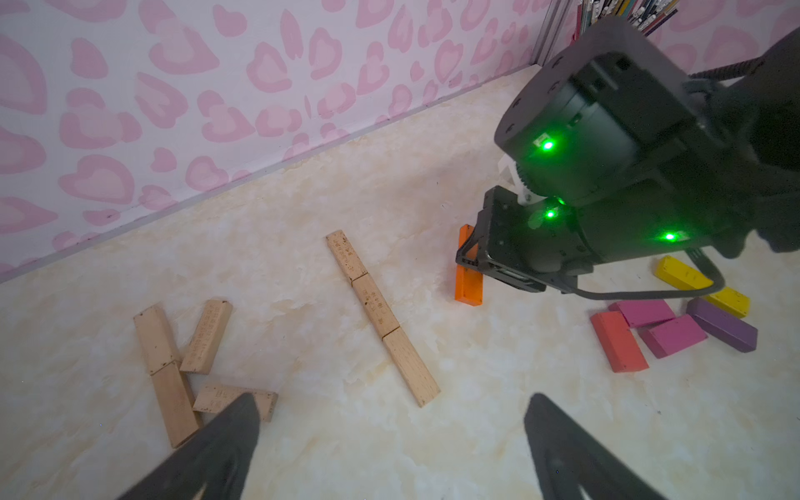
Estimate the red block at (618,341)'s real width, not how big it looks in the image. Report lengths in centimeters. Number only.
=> 3.6
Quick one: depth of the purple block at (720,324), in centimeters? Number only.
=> 31.9
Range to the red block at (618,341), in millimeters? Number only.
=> 310
